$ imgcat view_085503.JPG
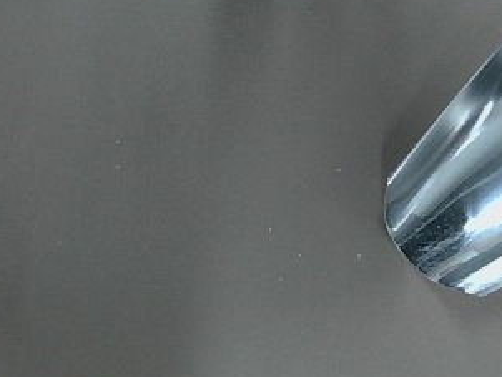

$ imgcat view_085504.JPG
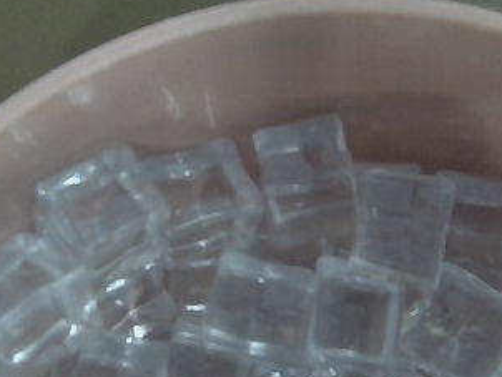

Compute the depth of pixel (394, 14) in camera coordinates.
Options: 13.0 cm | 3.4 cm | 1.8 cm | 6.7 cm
13.0 cm
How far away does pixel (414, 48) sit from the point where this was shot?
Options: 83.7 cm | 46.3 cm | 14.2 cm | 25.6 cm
14.2 cm
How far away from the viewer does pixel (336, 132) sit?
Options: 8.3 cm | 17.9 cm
17.9 cm
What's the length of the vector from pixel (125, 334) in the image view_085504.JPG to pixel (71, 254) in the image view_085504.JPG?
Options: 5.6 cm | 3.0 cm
3.0 cm
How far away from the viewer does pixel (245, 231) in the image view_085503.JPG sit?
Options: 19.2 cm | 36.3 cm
36.3 cm
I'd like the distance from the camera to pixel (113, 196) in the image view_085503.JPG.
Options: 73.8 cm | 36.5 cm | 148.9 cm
36.5 cm
